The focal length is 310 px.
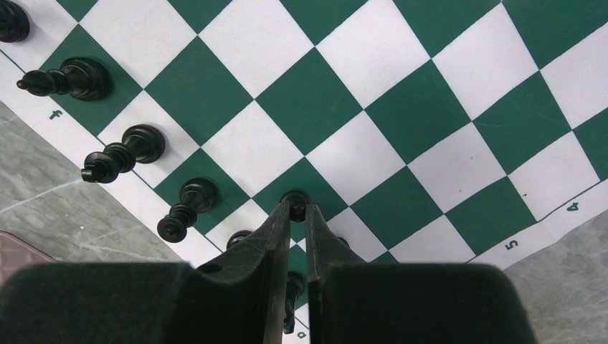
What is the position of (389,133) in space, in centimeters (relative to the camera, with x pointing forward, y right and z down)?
(15.4, 4.0, -1.8)

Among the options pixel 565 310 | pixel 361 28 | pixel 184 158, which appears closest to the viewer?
pixel 361 28

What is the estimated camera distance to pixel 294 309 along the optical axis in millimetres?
187

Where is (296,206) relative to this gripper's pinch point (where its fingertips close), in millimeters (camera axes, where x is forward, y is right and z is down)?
(12, -1, 0)

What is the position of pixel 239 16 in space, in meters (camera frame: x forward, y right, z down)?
(0.135, -0.031, -0.067)

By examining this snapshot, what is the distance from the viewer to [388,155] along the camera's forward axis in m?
0.158

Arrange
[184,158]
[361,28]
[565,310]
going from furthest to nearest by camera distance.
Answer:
1. [565,310]
2. [184,158]
3. [361,28]

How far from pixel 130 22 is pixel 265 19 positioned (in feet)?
0.196

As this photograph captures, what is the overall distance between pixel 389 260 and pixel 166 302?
0.167 metres

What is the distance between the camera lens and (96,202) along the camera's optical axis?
16.8 centimetres

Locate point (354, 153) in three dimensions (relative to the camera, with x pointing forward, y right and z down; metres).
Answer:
(0.158, 0.023, -0.008)

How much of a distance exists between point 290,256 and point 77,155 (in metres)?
0.124

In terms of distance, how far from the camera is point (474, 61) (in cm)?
14.2

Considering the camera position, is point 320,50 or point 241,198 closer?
point 320,50

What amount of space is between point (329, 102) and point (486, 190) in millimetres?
97

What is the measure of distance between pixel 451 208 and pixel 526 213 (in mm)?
43

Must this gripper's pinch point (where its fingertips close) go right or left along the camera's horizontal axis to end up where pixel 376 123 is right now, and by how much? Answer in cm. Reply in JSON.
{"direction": "right", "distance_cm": 3.9}

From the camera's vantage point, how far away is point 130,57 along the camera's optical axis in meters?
0.141

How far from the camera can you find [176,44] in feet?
0.457

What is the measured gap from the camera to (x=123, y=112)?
0.493 ft

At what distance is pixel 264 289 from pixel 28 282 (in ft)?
0.136

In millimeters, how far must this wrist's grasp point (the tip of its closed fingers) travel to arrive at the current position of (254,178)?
30

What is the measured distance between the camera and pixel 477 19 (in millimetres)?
136

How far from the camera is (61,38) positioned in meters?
0.138

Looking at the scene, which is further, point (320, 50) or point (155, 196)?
point (155, 196)

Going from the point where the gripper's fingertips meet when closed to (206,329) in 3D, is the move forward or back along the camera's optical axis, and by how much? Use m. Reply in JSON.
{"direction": "back", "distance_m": 0.108}

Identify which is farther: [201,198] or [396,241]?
[396,241]
